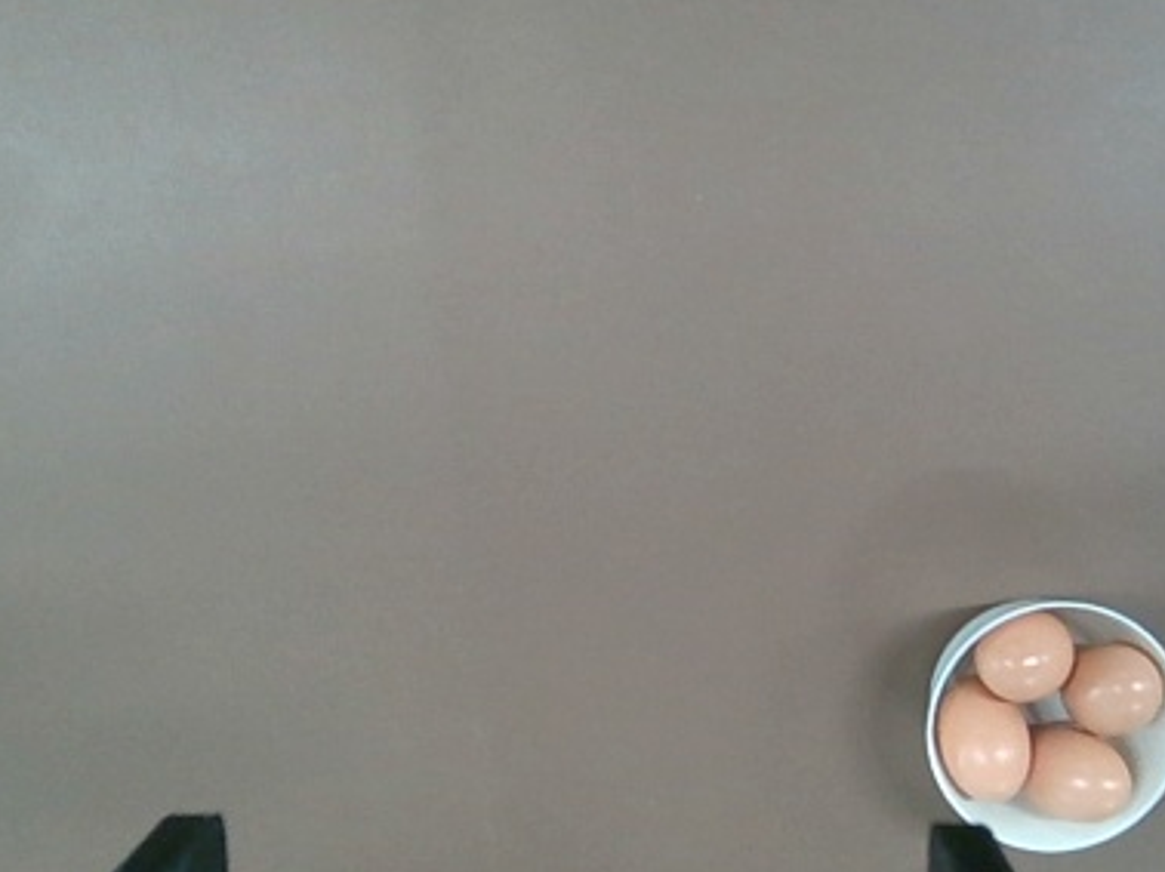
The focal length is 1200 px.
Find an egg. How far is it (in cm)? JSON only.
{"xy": [984, 731], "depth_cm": 54.1}
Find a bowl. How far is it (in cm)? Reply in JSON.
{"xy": [1148, 750], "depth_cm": 55.8}
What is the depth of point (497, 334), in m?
0.562
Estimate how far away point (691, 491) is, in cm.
57.2
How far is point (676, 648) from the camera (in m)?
0.582
